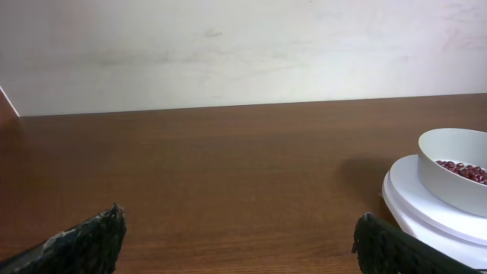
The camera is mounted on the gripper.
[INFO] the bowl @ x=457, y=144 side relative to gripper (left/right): right
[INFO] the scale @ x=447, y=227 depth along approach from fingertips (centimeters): 11.2
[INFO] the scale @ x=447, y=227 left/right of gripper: right
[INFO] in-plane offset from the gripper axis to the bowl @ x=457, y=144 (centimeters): right: 27.4 / down: 7.4
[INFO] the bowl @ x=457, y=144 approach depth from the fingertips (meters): 0.207
